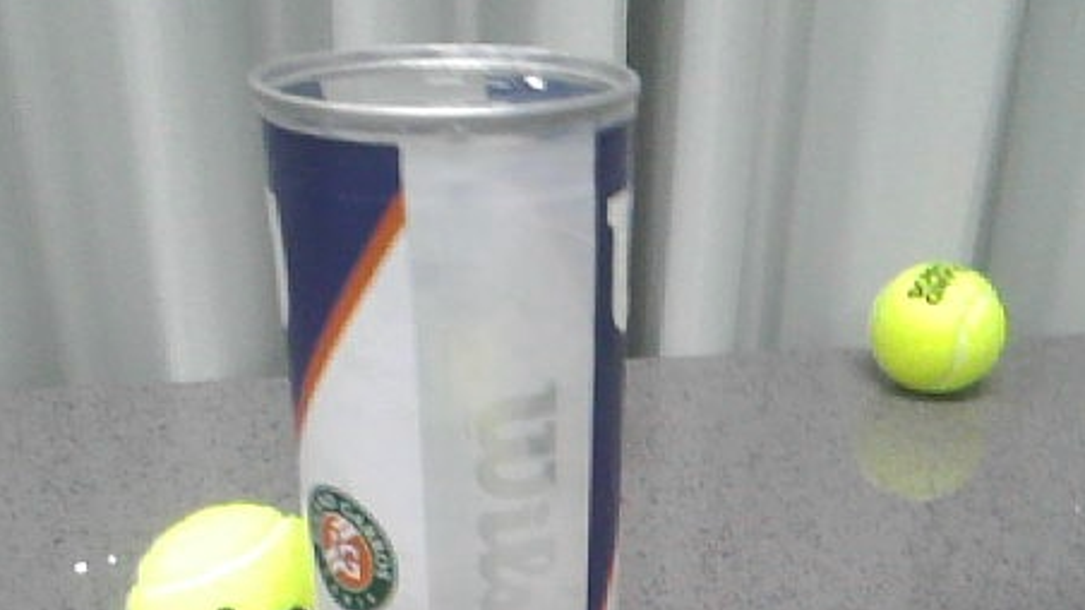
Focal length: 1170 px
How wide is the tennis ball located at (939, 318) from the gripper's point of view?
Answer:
63 millimetres.
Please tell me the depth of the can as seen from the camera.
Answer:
207 millimetres.
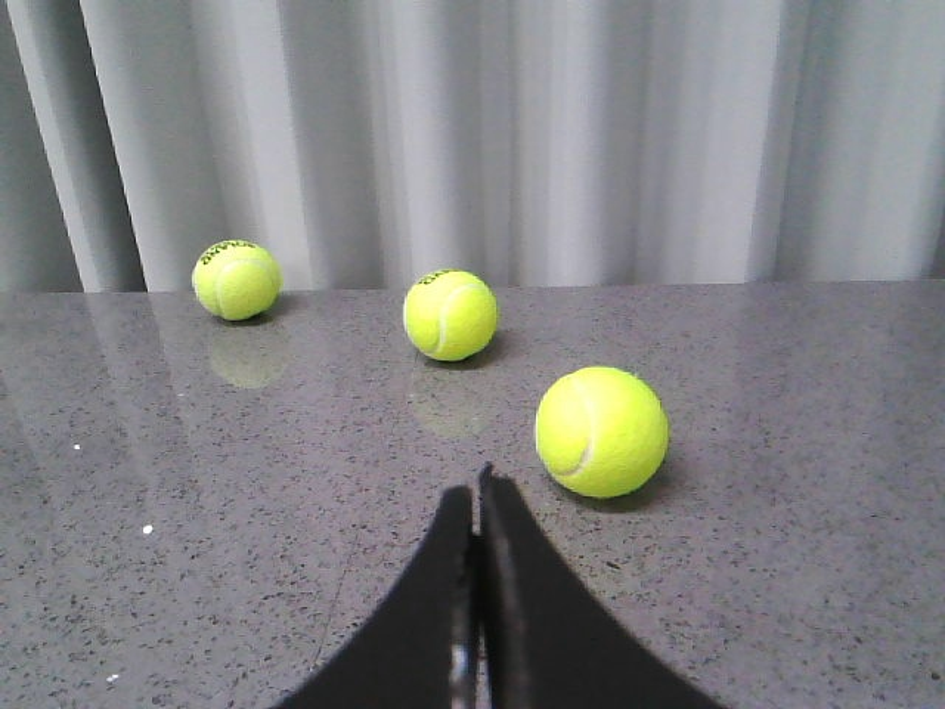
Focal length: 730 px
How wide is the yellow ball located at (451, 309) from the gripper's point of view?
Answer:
67 millimetres.
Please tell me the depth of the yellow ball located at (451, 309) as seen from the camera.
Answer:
502 millimetres.
